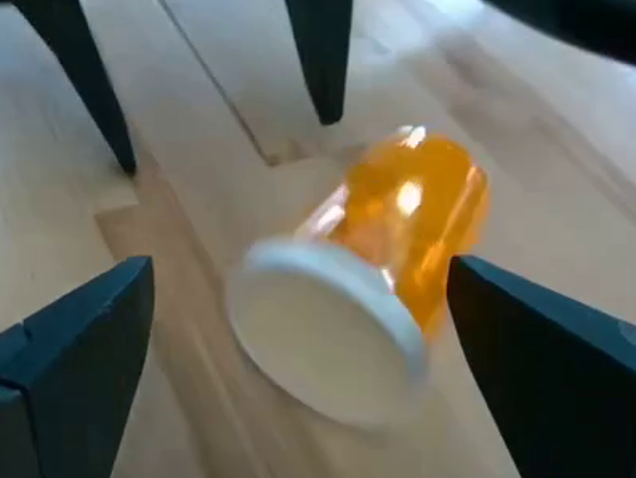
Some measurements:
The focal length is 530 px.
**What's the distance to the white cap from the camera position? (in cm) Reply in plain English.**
10.5 centimeters, roughly.

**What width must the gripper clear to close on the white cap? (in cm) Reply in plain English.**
I'd estimate 4.3 centimeters.

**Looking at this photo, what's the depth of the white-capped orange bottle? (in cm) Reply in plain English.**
The camera is 9.7 centimeters from the white-capped orange bottle.

